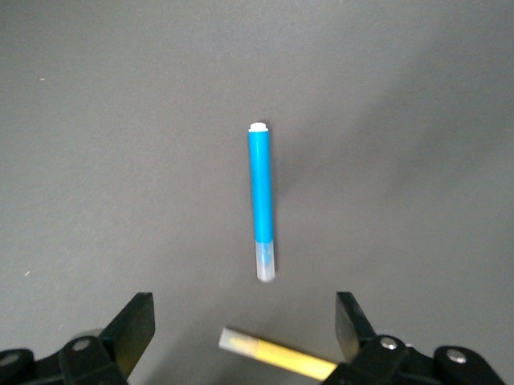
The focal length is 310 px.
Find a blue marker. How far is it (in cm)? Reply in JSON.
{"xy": [258, 132], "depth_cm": 23.7}
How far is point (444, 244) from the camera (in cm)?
27.8
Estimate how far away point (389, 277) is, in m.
0.282
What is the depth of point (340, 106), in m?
0.249
